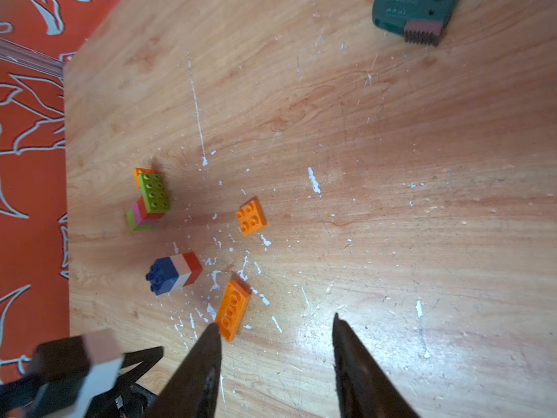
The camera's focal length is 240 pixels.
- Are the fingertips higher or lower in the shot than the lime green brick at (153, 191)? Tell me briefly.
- In the shot, the fingertips appear lower than the lime green brick at (153, 191).
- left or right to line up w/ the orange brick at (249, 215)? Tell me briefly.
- Left!
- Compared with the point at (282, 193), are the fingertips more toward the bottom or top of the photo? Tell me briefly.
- The fingertips are nearer the bottom of the photo than the point at (282, 193).
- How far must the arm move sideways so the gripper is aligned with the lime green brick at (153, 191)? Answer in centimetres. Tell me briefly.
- My estimate is 20.1 centimeters to the left.
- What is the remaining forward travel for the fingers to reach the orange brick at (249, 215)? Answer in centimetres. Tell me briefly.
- About 18.7 centimeters, forward only.
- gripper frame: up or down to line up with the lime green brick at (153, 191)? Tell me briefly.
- Move down.
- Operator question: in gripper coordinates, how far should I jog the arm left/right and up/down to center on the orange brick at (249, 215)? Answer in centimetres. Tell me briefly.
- Go 3.5 centimeters to the left and 5.9 centimeters down.
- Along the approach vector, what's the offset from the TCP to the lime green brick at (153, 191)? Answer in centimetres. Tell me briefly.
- Roughly 28.6 centimeters.
